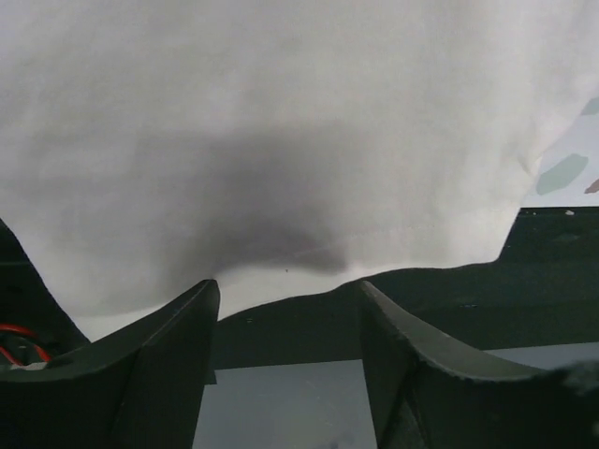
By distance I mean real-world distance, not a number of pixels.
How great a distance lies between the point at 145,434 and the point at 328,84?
0.343 feet

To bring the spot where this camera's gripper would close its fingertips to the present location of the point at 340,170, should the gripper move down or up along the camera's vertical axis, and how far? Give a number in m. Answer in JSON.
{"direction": "up", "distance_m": 0.045}

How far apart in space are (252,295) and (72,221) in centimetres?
7.9

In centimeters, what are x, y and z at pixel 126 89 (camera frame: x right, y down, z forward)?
(-5.3, -4.1, 10.7)

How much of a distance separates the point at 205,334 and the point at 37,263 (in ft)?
0.24

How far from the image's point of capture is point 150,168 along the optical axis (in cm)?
12.5

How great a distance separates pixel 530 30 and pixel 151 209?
138 millimetres

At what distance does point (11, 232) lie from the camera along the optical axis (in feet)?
0.44

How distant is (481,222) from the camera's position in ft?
0.51

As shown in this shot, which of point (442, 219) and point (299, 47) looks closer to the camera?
point (299, 47)

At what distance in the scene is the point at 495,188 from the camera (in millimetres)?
149

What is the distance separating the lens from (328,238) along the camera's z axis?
152 mm

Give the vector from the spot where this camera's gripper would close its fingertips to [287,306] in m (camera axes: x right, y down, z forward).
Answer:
(-0.001, 0.014, 0.030)

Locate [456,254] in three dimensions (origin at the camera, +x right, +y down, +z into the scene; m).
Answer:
(0.069, 0.013, 0.166)

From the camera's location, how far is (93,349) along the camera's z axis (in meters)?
0.08

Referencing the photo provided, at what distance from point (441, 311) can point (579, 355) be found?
142mm

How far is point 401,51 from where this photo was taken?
0.356 feet

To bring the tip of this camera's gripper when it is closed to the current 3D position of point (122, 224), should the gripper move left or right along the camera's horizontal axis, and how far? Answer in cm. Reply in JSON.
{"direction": "left", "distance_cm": 6.1}

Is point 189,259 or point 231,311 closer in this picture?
point 189,259

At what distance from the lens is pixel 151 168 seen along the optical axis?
0.12 metres

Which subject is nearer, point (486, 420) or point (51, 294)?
point (486, 420)

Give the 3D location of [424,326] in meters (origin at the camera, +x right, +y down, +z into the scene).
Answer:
(0.031, 0.026, 0.095)

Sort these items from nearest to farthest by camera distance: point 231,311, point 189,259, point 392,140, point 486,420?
point 486,420 < point 392,140 < point 189,259 < point 231,311

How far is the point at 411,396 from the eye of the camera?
74 millimetres

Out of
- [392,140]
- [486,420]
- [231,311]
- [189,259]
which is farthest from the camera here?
[231,311]

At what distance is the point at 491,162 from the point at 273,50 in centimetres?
9.3

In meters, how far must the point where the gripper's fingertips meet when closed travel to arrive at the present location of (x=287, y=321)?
0.04
